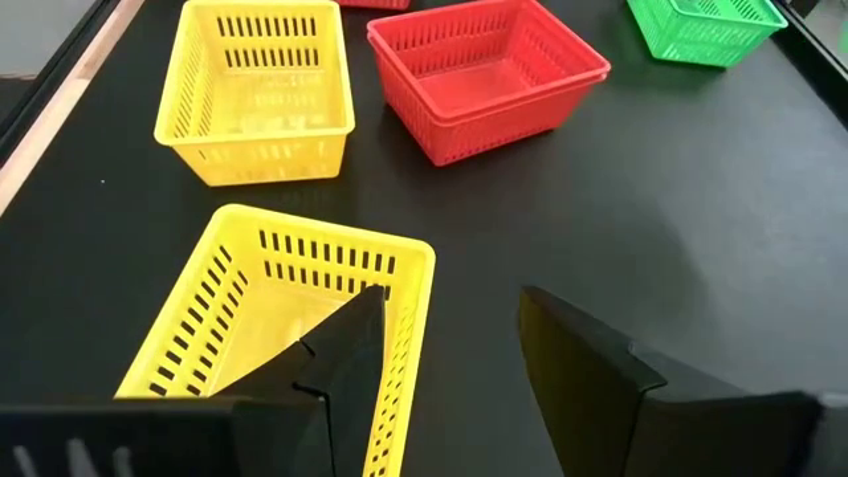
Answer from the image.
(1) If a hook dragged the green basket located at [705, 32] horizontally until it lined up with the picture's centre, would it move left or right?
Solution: left
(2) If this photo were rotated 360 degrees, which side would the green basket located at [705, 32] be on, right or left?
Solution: right
